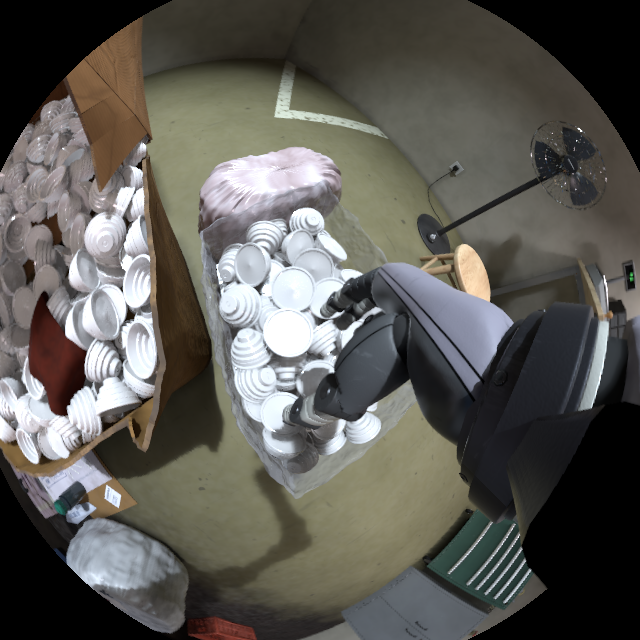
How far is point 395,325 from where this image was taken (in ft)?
0.251

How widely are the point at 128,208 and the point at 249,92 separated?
162.7 cm

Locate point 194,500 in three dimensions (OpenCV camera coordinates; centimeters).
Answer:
(-46.7, 67.1, 48.5)

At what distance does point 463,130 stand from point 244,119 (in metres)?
1.417

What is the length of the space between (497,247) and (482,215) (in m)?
0.257

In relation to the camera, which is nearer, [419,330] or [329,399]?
[419,330]

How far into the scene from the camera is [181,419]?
0.543 meters

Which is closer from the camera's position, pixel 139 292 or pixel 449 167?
pixel 139 292

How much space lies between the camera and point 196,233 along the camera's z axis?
25.48 inches

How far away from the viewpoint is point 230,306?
0.288m

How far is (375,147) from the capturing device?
1.138 m

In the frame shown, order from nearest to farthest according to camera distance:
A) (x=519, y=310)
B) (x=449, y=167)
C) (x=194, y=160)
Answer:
(x=194, y=160) < (x=449, y=167) < (x=519, y=310)

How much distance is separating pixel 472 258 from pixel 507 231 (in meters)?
0.788

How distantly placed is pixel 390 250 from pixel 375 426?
86.1cm

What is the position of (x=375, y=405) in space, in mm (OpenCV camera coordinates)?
(114, 175, 400)

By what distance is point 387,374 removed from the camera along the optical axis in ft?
0.245

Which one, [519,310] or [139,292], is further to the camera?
[519,310]

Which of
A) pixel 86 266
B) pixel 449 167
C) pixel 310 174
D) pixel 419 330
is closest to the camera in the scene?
pixel 419 330

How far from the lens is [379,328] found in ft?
0.255

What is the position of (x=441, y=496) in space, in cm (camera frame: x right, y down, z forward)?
(83.0, 120.5, 92.1)

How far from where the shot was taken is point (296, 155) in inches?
17.90

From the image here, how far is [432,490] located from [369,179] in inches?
76.22

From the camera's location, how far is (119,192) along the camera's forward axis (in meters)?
0.175
